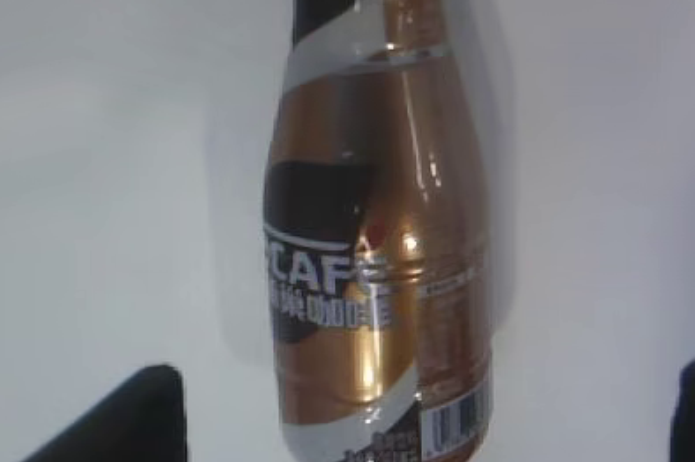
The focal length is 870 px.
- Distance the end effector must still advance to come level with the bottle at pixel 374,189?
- approximately 81 mm
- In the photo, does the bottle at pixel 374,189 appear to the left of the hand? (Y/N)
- Y
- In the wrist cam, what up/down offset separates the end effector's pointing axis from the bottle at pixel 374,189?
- 5 mm up
